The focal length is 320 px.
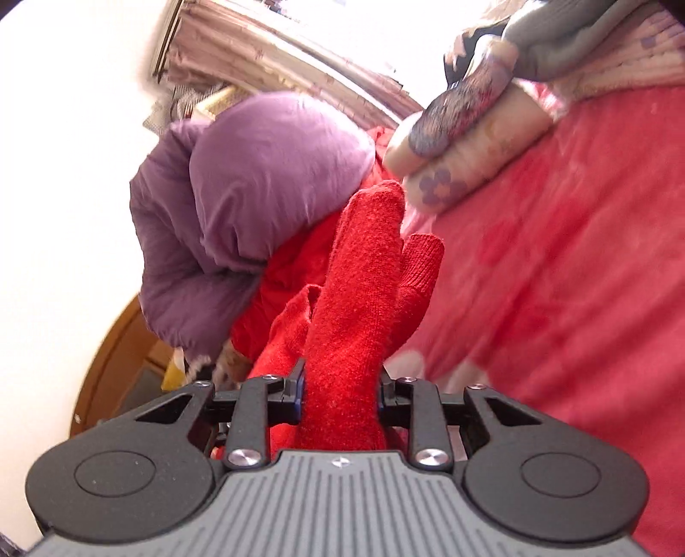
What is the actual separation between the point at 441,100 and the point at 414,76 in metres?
2.981

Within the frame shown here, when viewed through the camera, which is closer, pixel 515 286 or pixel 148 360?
pixel 515 286

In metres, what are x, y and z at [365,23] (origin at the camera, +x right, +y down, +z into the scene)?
(0.232, -2.300, 2.039)

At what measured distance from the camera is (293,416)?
9.3cm

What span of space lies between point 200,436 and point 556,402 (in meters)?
0.151

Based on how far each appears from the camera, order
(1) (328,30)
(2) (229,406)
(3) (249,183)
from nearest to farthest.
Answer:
(2) (229,406) → (3) (249,183) → (1) (328,30)

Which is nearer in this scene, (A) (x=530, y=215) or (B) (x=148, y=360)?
(A) (x=530, y=215)

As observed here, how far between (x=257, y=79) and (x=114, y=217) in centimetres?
134.4

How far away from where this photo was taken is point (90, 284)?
4.098 ft

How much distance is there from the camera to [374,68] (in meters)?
1.690

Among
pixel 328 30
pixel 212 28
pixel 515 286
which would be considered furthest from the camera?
pixel 328 30

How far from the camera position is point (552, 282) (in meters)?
0.163

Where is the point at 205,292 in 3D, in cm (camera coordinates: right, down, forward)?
(-36.8, 0.9, 82.7)

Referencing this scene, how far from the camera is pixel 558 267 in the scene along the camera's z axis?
0.535ft

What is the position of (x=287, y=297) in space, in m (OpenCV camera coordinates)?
(-0.102, 0.016, 0.632)

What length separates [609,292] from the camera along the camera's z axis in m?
0.120

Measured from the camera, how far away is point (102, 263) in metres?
1.335

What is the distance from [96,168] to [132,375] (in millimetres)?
1366

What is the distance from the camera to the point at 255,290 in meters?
0.824

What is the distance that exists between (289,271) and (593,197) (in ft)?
1.879

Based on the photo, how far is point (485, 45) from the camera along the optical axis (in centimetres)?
22.4

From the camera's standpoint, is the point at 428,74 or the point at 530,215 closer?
the point at 530,215

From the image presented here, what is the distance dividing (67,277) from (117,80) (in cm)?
173.7
